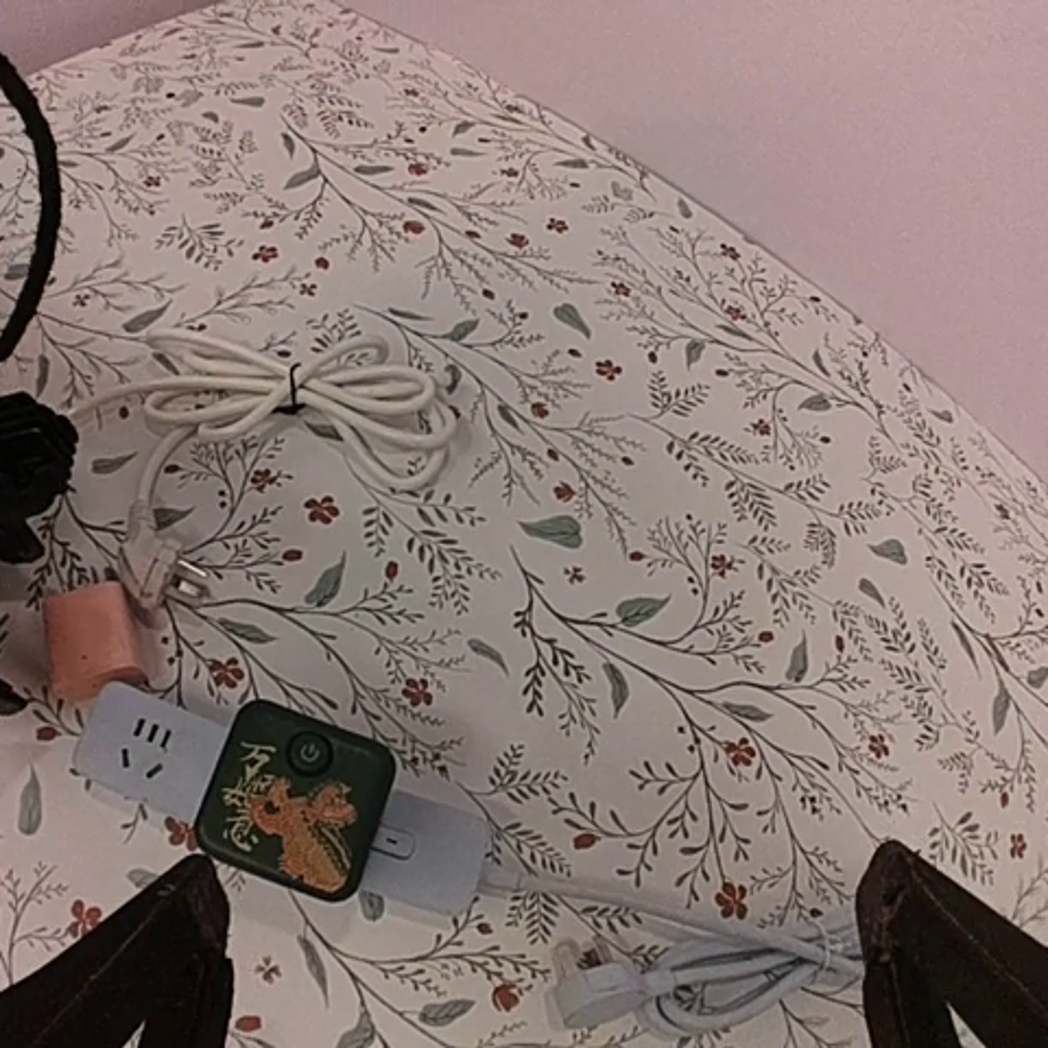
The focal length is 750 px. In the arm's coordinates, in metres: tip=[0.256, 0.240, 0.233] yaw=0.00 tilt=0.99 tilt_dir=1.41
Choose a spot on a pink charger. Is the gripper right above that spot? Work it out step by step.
Pink charger: pixel (90, 632)
Going straight down, the gripper lands at: (420, 913)
Gap right in the picture ≈ -0.150 m
Gap up in the picture ≈ 0.101 m
Picture right, in the arm's axes = (cos(yaw), sin(yaw)) = (cos(0.00), sin(0.00)) = (1.000, 0.000)
Picture up, in the arm's axes = (-sin(yaw), cos(yaw)) = (0.000, 1.000)
Move = gap right × picture right + gap up × picture up = -0.150 × (1.000, 0.000) + 0.101 × (0.000, 1.000) = (-0.150, 0.101) m
New position = tip + move = (0.256, 0.240) + (-0.150, 0.101) = (0.106, 0.341) m
Distance to move = √((-0.150)² + 0.101²) = 0.181 m
Lined up (within 0.02 m)? 0.181 ≥ 0.02, so no
